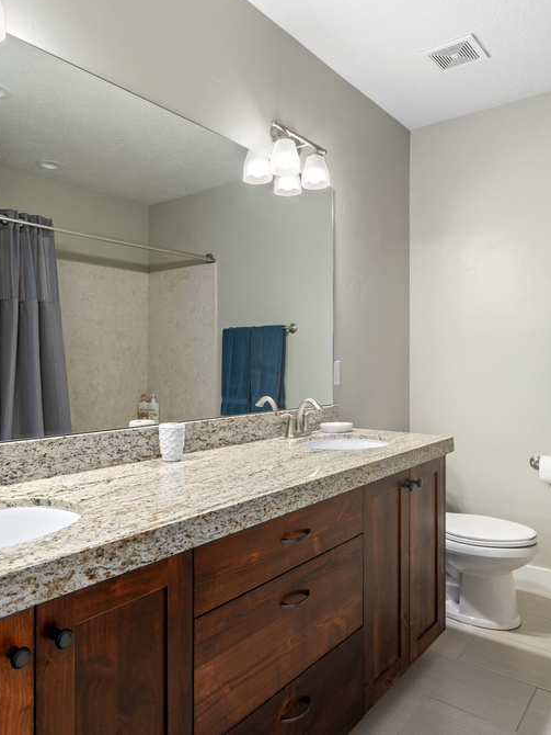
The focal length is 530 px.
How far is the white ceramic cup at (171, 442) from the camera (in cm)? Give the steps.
Endpoints: (171, 422), (171, 461)
True size ≈ 11.5 cm
Apparent size = 461 - 422 = 39 px
Distance from the camera = focal length * true size / apparent size = 530 * 11.5 / 39 = 156.3 cm
